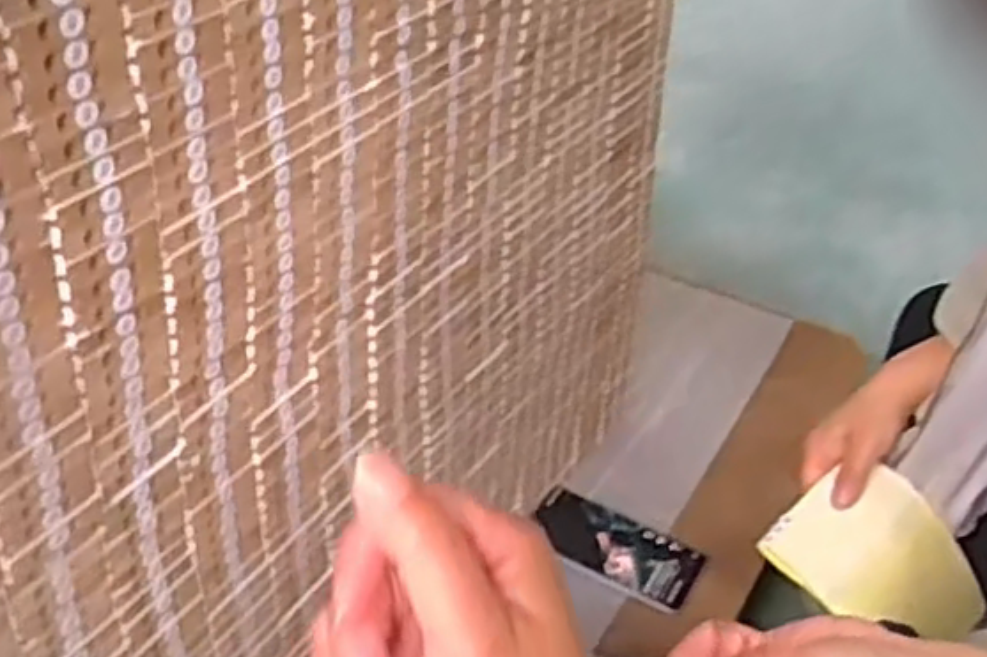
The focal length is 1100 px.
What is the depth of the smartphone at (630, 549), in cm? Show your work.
Edge pixels: (536, 508), (691, 586)
Real size across the view ≈ 16.2 cm
Size in pixels = √((691 − 536)² + (586 − 508)²) = 174 px
Distance = focal length × real size ÷ size in pixels = 1100 × 16.2 ÷ 174 = 102.4 cm
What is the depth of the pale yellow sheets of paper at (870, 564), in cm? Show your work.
Edge pixels: (809, 488), (960, 639)
Real size across the view ≈ 16.2 cm
Size in pixels = √((960 − 809)² + (639 − 488)²) = 214 px
Distance = focal length × real size ÷ size in pixels = 1100 × 16.2 ÷ 214 = 83.3 cm
